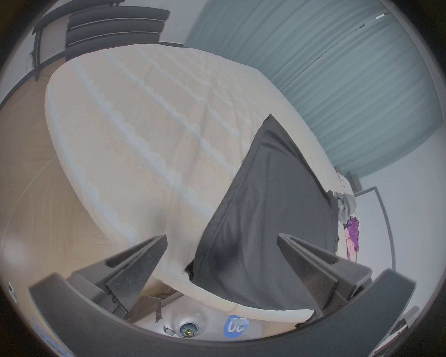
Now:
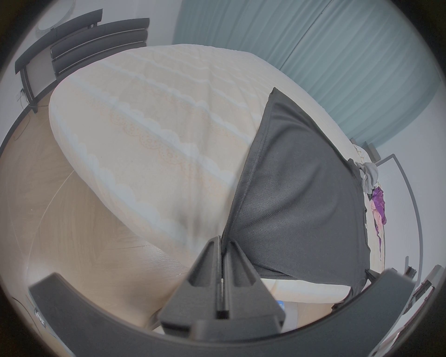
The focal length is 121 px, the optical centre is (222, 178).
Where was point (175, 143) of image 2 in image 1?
[161, 169]
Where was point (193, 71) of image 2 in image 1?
[195, 85]
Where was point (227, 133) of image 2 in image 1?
[213, 163]
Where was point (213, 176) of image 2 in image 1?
[192, 207]
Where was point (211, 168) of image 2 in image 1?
[192, 199]
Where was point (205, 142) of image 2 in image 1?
[190, 171]
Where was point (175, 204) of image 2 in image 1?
[154, 230]
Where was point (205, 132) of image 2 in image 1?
[191, 160]
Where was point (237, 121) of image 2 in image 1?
[226, 150]
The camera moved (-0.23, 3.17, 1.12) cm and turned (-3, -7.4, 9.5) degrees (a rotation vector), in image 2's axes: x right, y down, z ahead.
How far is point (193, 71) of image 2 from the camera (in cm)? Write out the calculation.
Match in image 1: (195, 85)
Lens distortion: too large to triangulate
Estimated depth ≈ 21.2 cm
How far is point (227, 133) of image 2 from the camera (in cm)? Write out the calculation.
Match in image 1: (213, 163)
Lens distortion: small
Corrected for the turn = (213, 163) rotated by (3, 7.4, -9.5) degrees = (226, 157)
Shift in y = 157 - 133 = 24 px
Pixels from centre = 157 - 178 = -21 px
Depth = (focal length · move down - pixels from centre · move ahead) / shift = (121 · 3.17 - (-21) · 1.12) / 24 = (383.57 - (-23.52)) / 24 = 407.09 / 24 = 17.0 cm
